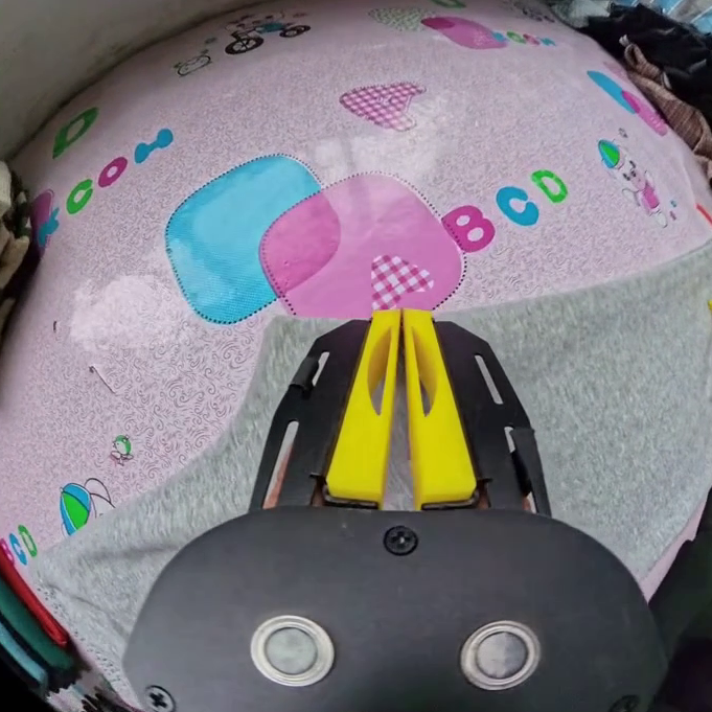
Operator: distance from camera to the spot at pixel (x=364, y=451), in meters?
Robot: Approximately 0.074 m
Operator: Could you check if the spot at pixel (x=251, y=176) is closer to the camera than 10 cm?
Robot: No
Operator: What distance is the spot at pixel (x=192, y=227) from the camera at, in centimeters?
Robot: Approximately 23.1 cm
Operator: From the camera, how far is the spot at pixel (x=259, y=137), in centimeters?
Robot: Approximately 24.4 cm
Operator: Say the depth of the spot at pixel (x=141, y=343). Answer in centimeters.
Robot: Approximately 21.8 cm
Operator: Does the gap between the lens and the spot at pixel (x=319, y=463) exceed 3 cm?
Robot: Yes
